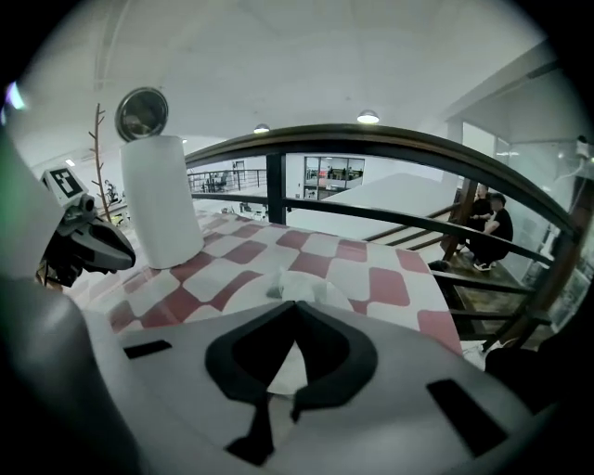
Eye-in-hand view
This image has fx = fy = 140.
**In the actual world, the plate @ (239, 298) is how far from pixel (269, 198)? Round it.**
My estimate is 16 in.

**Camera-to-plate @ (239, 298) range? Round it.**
Maybe 7 in.

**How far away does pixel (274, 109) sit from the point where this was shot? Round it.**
157 in or so.

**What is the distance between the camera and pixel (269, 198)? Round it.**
20 in or so.

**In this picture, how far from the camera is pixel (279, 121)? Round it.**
190 in from the camera.

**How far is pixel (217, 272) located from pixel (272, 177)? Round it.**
Just about 14 in.

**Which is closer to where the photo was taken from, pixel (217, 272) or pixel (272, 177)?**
Looks like pixel (217, 272).

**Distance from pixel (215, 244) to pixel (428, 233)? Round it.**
Estimated: 90 in.

